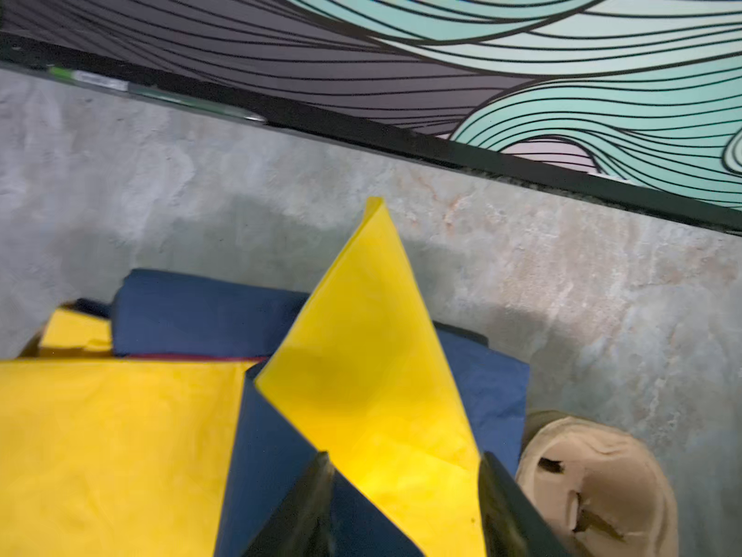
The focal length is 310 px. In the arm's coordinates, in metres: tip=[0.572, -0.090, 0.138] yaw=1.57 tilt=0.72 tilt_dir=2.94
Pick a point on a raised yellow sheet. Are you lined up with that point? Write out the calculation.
Raised yellow sheet: at (374, 360)
Going straight down, the gripper lands at: (386, 440)
Error right in the picture ≈ -0.005 m
Error up in the picture ≈ 0.030 m
Picture right, in the arm's axes = (cos(yaw), sin(yaw)) = (cos(1.57), sin(1.57)) = (0.001, 1.000)
Picture up, in the arm's axes = (-sin(yaw), cos(yaw)) = (-1.000, 0.001)
Move = error right × picture right + error up × picture up = -0.005 × (0.001, 1.000) + 0.030 × (-1.000, 0.001) = (-0.030, -0.005) m
New position = tip + move = (0.572, -0.090) + (-0.030, -0.005) = (0.542, -0.095) m
Length of the move = √((-0.030)² + (-0.005)²) = 0.030 m
Lined up (within 0.02 m)? 0.030 ≥ 0.02, so no
